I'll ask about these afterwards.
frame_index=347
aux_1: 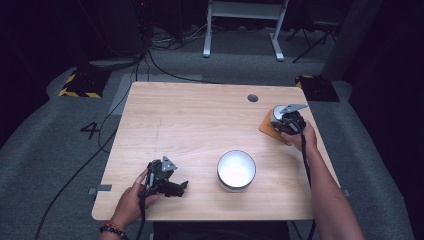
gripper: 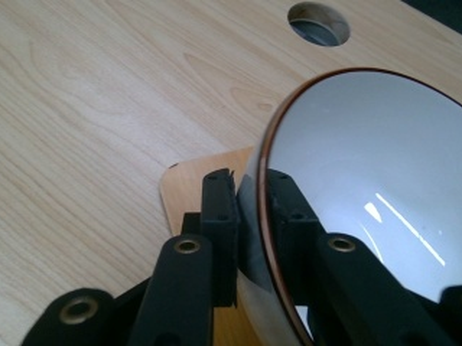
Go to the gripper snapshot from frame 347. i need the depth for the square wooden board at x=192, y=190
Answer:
155 millimetres.
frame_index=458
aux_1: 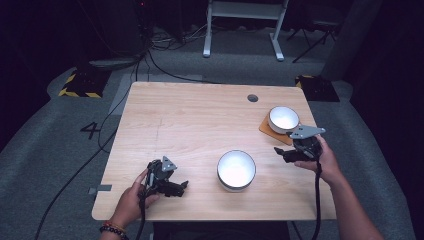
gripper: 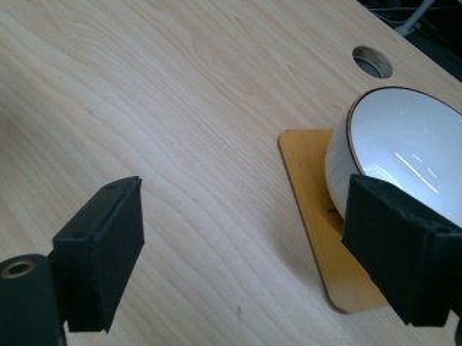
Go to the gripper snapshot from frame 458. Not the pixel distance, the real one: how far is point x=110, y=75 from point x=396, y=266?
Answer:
229 millimetres.
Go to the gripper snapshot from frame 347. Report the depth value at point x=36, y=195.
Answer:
143 millimetres.
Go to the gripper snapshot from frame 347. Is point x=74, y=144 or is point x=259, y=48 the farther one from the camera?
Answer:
Point x=259, y=48.
